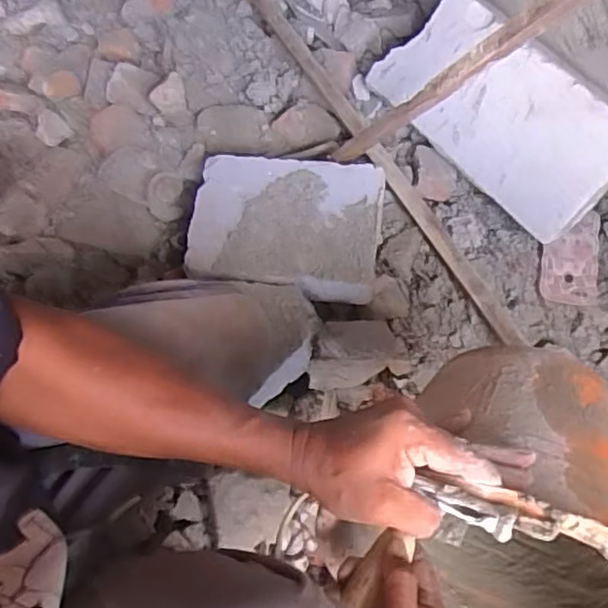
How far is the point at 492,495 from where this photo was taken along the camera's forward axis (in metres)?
0.40

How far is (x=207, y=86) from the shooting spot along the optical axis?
101.2 cm

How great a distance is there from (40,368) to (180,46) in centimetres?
79.5

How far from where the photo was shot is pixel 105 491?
18.87 inches

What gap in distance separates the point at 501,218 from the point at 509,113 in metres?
0.16

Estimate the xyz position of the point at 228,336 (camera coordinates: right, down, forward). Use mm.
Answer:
(-76, 31, 627)

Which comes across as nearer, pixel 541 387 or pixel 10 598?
pixel 10 598

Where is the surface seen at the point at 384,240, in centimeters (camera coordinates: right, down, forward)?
(12.0, -9.7, 91.3)

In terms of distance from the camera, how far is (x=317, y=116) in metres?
0.96

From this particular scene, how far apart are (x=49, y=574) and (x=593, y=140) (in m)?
0.75

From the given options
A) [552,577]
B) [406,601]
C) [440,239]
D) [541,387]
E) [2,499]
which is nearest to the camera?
[2,499]

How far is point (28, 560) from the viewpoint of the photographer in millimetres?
385

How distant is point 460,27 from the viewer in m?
0.83

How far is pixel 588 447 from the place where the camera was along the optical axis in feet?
1.50

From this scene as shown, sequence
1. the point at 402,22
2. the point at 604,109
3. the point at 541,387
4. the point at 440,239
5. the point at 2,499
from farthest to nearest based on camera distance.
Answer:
the point at 402,22, the point at 440,239, the point at 604,109, the point at 541,387, the point at 2,499

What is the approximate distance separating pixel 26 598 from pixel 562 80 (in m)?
0.79

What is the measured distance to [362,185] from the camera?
860 mm

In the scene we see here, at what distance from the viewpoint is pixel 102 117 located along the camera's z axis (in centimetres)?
97.9

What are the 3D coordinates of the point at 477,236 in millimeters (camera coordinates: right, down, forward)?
(256, -101, 903)

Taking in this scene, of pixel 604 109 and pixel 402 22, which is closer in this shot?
pixel 604 109

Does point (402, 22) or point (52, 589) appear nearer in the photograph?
point (52, 589)

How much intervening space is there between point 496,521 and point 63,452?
317mm

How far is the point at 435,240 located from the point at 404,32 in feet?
1.25
